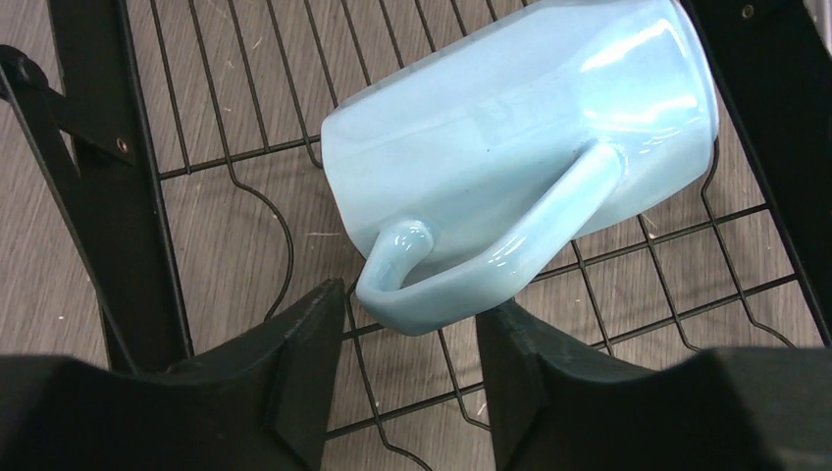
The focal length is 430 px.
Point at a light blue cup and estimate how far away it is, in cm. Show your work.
Location: (539, 131)
Edges: (349, 237), (705, 59)
Size in pixels = sqrt((705 - 349)**2 + (237 - 59)**2) = 398 px
True size ~ 10.9 cm
Distance from the camera = focal length * true size / size in pixels = 430 * 10.9 / 398 = 11.8 cm
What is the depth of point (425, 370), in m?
0.202
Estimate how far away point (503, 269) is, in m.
0.100
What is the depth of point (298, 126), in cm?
20.4
